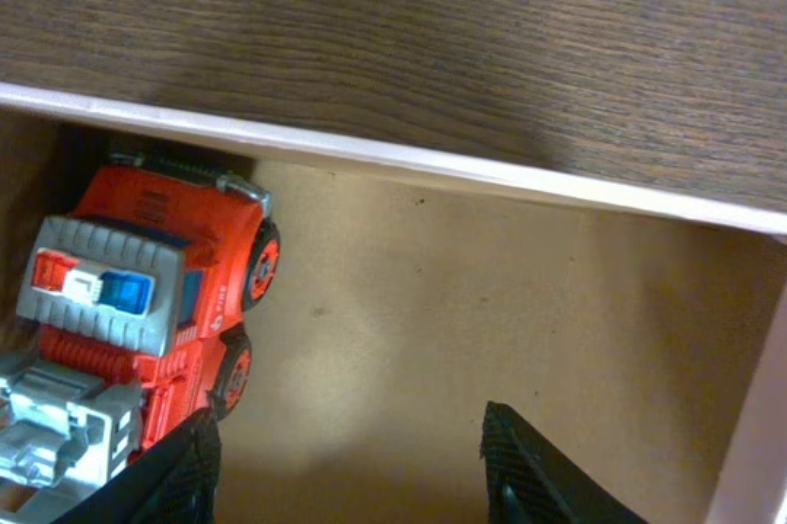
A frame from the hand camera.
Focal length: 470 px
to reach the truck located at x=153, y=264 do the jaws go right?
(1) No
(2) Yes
1
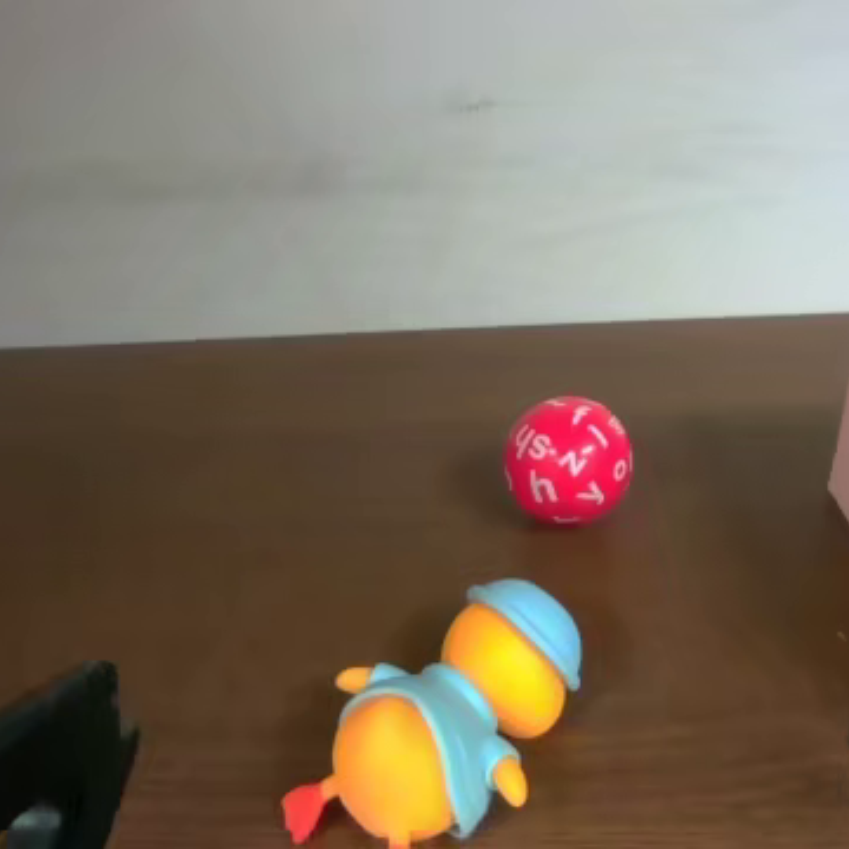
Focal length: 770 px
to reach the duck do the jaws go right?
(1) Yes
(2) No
2
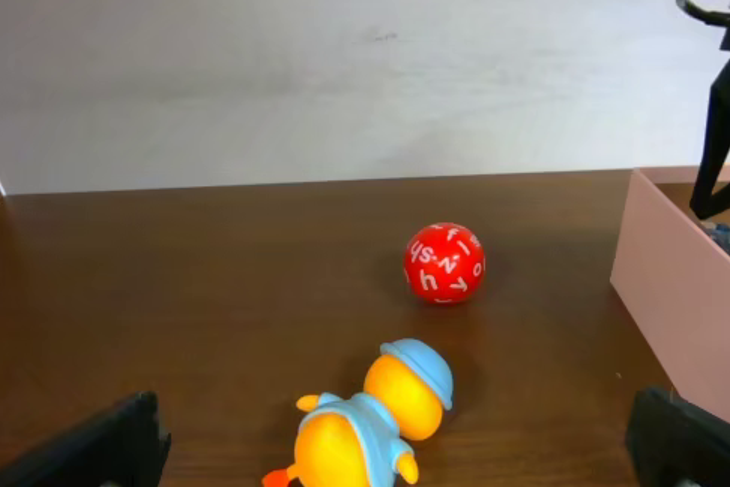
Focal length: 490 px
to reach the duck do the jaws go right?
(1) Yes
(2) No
2
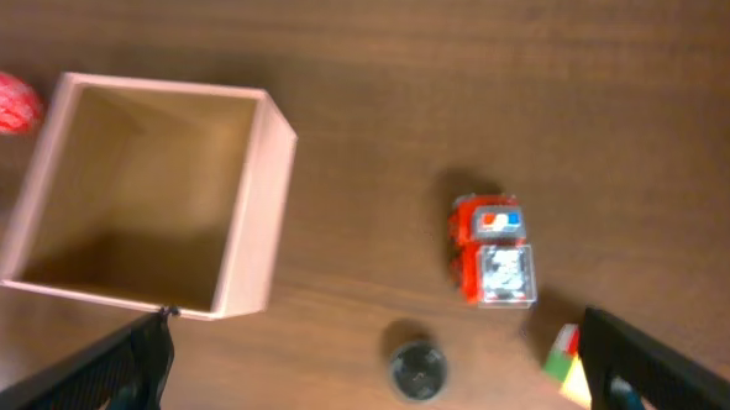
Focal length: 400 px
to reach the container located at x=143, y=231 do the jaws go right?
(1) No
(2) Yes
1
